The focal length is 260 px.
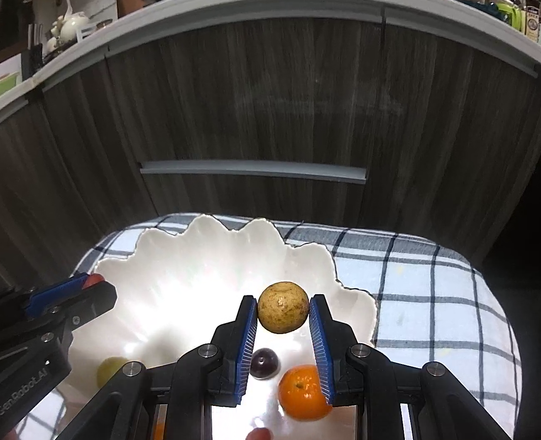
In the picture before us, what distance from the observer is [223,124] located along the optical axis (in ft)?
1.680

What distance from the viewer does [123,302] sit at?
0.739 feet

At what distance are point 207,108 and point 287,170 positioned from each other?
221mm

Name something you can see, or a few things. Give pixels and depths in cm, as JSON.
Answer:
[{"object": "round tan-brown fruit", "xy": [282, 307], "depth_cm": 11.2}, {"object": "checked blue-and-white cloth", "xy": [425, 301], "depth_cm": 23.0}, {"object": "dark grape", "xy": [263, 363], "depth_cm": 18.3}]

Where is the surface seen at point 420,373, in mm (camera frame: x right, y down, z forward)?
(48, 49, 61)

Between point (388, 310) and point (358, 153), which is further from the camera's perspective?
point (358, 153)

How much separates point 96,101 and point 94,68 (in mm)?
96

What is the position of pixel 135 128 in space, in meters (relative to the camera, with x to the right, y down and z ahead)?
(-0.339, -0.233, 0.552)

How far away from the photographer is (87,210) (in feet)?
2.751

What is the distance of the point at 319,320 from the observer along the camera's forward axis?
96 millimetres

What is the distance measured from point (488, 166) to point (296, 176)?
45.3 centimetres

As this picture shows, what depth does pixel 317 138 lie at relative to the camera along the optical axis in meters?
0.494

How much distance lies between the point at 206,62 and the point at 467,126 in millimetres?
530

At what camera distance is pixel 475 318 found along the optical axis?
0.649 ft

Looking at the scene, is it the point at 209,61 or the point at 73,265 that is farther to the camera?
the point at 73,265

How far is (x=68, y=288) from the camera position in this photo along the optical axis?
12.3cm

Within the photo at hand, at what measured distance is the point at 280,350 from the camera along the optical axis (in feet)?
0.692

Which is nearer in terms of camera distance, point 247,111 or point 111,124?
point 247,111
